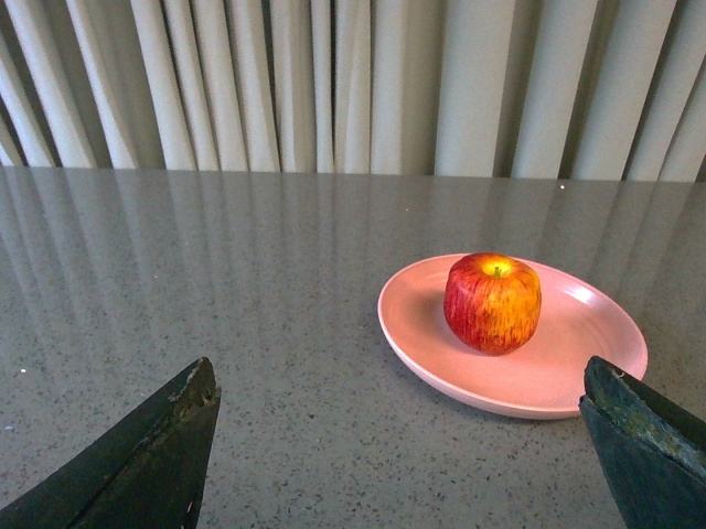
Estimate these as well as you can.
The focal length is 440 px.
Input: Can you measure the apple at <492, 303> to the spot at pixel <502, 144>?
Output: 50.9 centimetres.
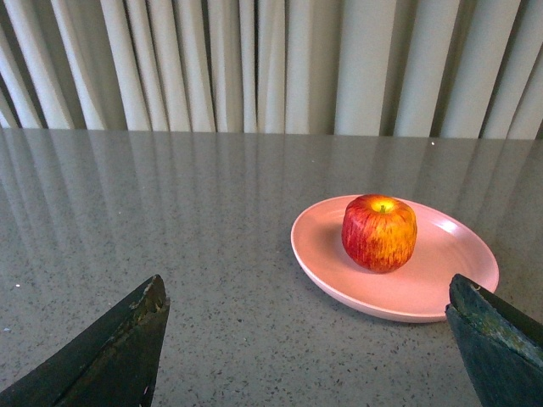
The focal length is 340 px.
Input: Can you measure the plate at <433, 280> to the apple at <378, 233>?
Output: 8.3 centimetres.
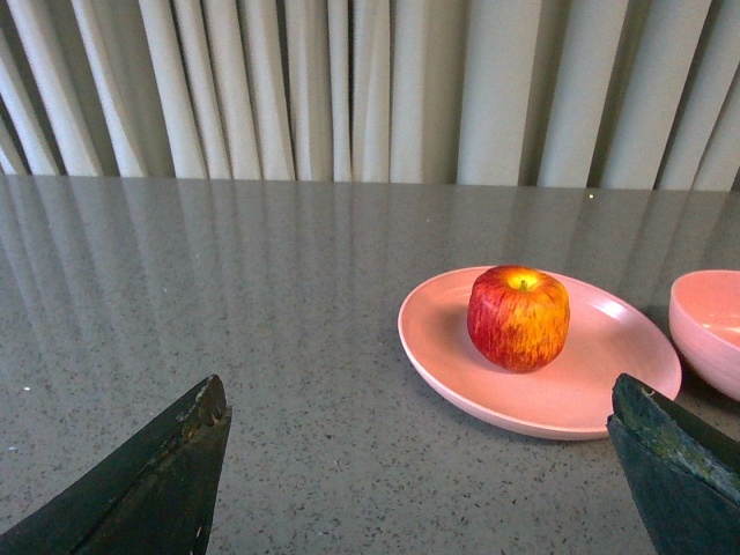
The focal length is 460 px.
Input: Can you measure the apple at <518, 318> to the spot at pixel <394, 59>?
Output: 47.8 centimetres.
